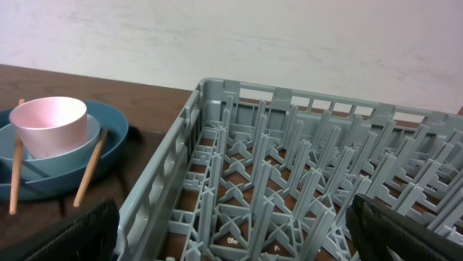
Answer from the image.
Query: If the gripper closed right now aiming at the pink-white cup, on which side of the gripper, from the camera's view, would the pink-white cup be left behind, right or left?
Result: left
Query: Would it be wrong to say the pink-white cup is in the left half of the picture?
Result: no
